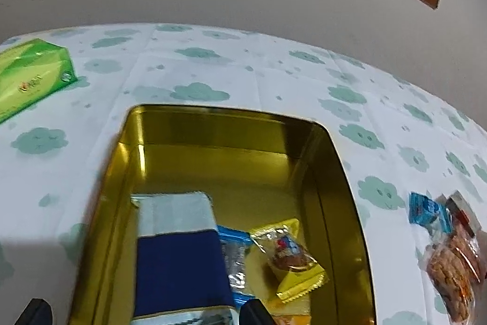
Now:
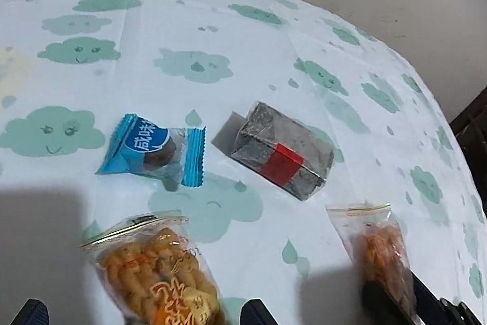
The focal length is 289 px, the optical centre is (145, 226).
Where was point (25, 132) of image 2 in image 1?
[369, 191]
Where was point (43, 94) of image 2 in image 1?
[363, 166]
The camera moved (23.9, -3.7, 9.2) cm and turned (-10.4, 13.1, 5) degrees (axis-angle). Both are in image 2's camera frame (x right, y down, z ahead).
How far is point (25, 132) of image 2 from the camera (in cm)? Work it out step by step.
Same point in image 1: (369, 191)
Lens distortion: too large to triangulate
Depth ~ 16.5 cm
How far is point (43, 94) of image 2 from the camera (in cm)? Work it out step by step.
Same point in image 1: (363, 166)
Lens distortion: too large to triangulate
Depth ~ 17.8 cm
